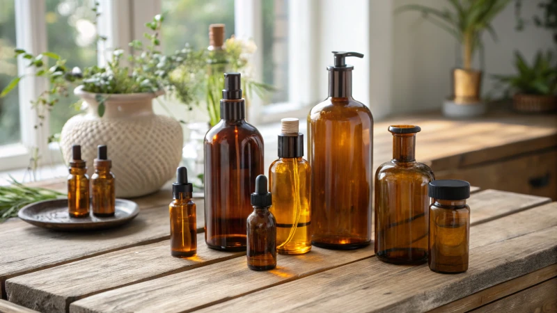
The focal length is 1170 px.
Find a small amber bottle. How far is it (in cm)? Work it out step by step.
Position in the image: (402, 202)
Endpoints: (401, 263), (404, 125)
Span in the image = sqrt((404 - 401)^2 + (263 - 125)^2) = 138 px
Real span ≈ 14.3 cm
Distance = focal length * real span / span in the image = 1170 * 14.3 / 138 = 121.2 cm
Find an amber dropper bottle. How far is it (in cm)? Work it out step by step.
Position in the image: (291, 190)
Endpoints: (288, 118), (294, 253)
Span in the image = sqrt((294 - 288)^2 + (253 - 118)^2) = 135 px
Real span ≈ 14.3 cm
Distance = focal length * real span / span in the image = 1170 * 14.3 / 135 = 123.9 cm
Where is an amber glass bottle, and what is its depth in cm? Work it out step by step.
Position in the image: (341, 163)
Endpoints: (340, 52), (341, 248)
Span in the image = sqrt((341 - 340)^2 + (248 - 52)^2) = 196 px
Real span ≈ 21.2 cm
Distance = focal length * real span / span in the image = 1170 * 21.2 / 196 = 126.6 cm
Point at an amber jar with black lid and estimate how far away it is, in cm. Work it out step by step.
Position in the image: (449, 226)
Endpoints: (448, 273), (450, 179)
Span in the image = sqrt((450 - 448)^2 + (273 - 179)^2) = 94 px
Real span ≈ 9.3 cm
Distance = focal length * real span / span in the image = 1170 * 9.3 / 94 = 115.8 cm
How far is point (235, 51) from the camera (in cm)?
163.9
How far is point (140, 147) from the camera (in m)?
1.541
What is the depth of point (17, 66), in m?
1.891
